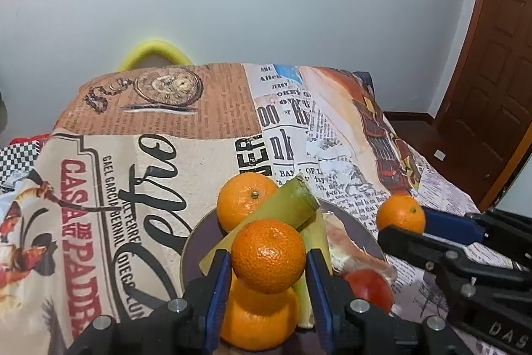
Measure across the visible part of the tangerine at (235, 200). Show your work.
Real span ~ 5.9 cm
Opposite edges: (217, 217), (263, 175)
Span in pixels = sqrt((263 - 217)**2 + (217 - 175)**2) = 62 px
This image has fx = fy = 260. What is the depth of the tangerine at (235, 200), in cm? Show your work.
Distance from the camera = focal length * real span / span in pixels = 260 * 5.9 / 62 = 24.7 cm
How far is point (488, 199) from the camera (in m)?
0.950
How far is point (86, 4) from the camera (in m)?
0.669
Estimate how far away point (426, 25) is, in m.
1.270
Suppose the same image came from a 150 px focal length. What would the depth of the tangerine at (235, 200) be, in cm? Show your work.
Distance from the camera = focal length * real span / span in pixels = 150 * 5.9 / 62 = 14.3 cm
